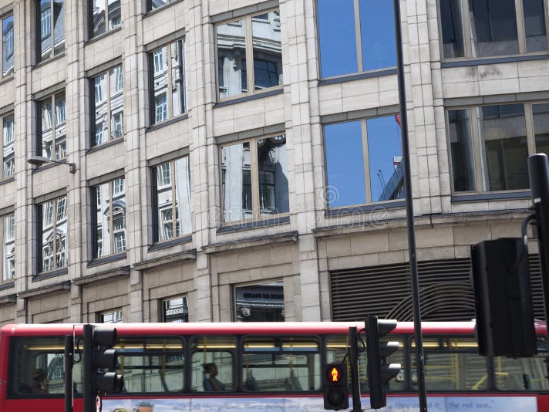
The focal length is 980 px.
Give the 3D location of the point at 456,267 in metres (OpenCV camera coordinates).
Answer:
(4.43, 1.50, 23.83)

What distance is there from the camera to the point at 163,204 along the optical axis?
28.8 metres

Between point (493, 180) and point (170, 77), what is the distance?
10171 millimetres

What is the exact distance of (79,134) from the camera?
3153 centimetres

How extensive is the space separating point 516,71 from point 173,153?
32.6ft

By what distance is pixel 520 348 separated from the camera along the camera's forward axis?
15.6ft

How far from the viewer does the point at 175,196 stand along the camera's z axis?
2827 centimetres

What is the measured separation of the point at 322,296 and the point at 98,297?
8.35 metres

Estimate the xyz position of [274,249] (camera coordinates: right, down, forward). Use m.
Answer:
(-0.01, 1.14, 25.53)

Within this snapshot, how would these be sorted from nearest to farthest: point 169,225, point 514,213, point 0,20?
point 514,213
point 169,225
point 0,20

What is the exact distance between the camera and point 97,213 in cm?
3101

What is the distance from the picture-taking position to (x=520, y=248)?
4894 mm

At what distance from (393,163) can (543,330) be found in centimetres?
986

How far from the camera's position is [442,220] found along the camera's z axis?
23.7 meters

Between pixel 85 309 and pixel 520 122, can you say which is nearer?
pixel 520 122

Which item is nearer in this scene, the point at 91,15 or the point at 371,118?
the point at 371,118

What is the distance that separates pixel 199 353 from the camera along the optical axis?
17744 mm

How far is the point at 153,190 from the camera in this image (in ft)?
95.4

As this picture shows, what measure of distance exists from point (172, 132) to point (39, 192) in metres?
6.93

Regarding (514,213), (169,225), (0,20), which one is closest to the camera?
(514,213)

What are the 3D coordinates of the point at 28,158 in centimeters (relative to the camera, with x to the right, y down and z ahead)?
(-797, -154, 3179)

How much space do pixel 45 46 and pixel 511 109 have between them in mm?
17112
